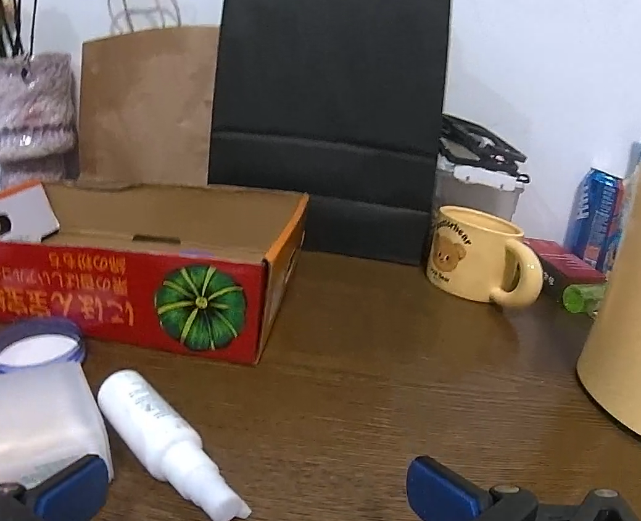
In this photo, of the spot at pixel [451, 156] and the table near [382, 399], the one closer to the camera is the table near [382, 399].
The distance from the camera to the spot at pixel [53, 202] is 49.0 cm.
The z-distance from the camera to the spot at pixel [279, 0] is 45.7 cm.
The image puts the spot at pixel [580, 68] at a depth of 54.7 cm.
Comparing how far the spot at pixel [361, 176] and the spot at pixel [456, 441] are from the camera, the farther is the spot at pixel [361, 176].
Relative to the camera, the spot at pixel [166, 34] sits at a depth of 51.4 cm.
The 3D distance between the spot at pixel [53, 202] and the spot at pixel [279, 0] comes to 35.5 cm.
